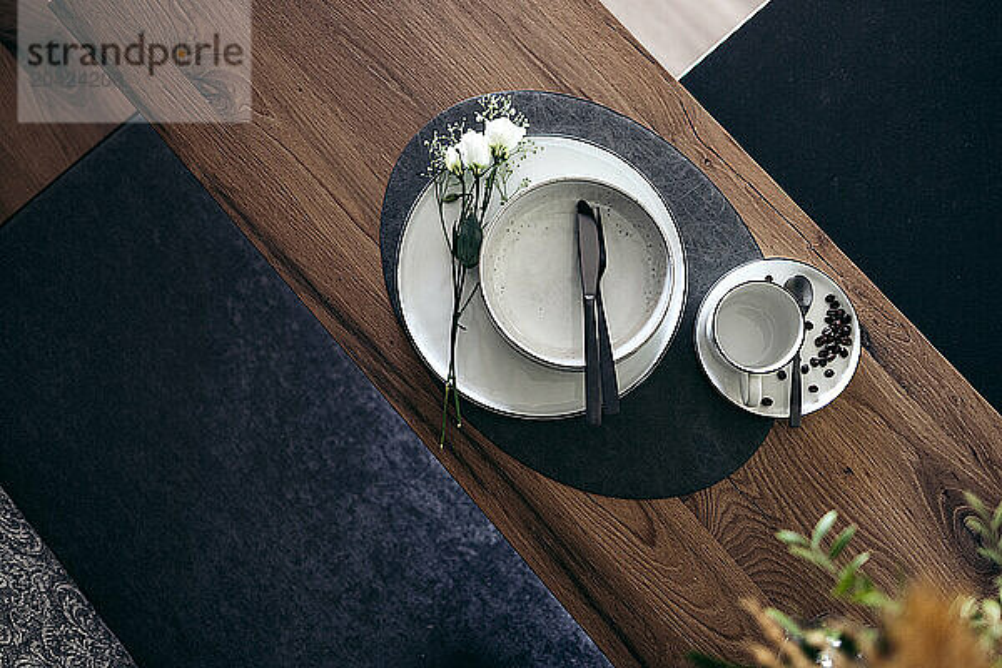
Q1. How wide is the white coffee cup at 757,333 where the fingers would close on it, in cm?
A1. 8.3

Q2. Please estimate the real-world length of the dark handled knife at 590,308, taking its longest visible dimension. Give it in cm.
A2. 20.2

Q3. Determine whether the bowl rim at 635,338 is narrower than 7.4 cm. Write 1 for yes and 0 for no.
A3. 0

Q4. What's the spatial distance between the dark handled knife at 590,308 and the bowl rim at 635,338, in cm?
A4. 5.5

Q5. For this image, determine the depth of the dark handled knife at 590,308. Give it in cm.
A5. 118.7

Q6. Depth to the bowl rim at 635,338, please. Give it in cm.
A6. 120.8

